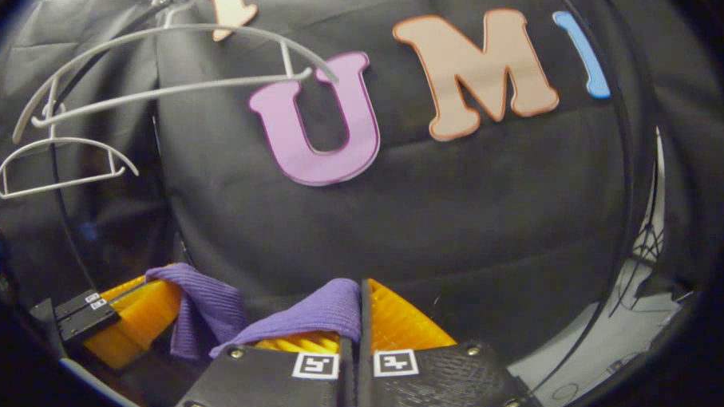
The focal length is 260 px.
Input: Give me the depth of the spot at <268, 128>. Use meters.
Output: 0.554 meters or so.
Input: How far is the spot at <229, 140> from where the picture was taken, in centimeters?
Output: Maybe 56.2 centimeters.
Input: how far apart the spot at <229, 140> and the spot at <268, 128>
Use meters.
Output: Just about 0.114 meters.
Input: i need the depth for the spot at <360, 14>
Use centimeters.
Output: It's roughly 42.8 centimeters from the lens.
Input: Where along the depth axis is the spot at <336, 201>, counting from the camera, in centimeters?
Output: Maybe 55.8 centimeters.
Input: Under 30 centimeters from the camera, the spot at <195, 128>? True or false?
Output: false
